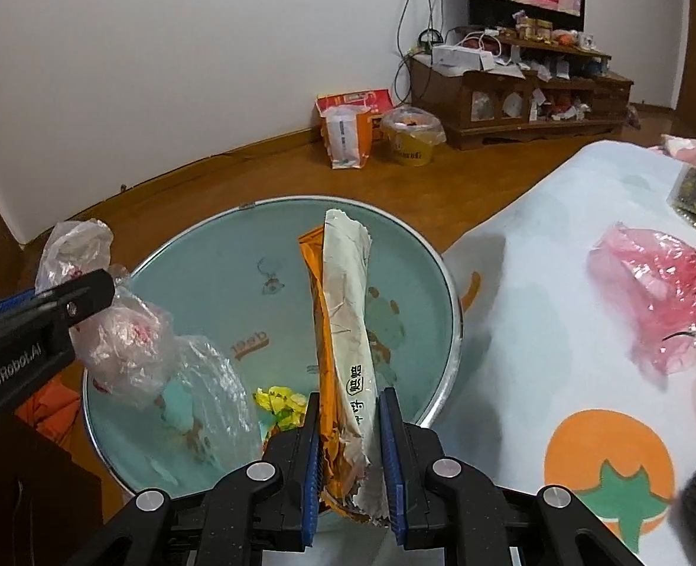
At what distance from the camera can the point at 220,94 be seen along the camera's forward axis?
5.036 ft

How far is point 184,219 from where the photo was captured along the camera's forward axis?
1443mm

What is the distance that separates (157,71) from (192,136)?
40.6 centimetres

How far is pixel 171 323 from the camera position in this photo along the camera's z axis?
0.530 feet

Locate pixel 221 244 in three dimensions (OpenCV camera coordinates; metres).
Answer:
(-0.097, -0.031, 0.270)

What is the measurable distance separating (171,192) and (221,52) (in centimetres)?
73.8

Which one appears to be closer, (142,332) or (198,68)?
(142,332)

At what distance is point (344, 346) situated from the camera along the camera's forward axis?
10.8 cm

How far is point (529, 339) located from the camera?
0.144m

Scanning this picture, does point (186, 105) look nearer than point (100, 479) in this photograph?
No

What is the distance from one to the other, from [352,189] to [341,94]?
62.4 cm

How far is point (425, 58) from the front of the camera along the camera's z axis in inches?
60.63

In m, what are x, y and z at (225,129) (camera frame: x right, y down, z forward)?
(-0.614, -0.783, 1.662)

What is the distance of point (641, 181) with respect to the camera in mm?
232

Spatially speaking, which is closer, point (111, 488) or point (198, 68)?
point (111, 488)

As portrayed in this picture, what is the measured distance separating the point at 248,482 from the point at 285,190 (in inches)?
59.19

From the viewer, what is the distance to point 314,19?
141.3cm

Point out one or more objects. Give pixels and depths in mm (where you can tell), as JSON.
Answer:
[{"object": "small yellow wrapper", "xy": [282, 402], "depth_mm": 357}, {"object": "clear bag", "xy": [134, 349]}, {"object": "pink plastic bag", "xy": [660, 290], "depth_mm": 125}, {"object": "fruit-print cloth", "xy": [530, 337], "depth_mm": 144}, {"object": "basin", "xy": [246, 254], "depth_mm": 285}]
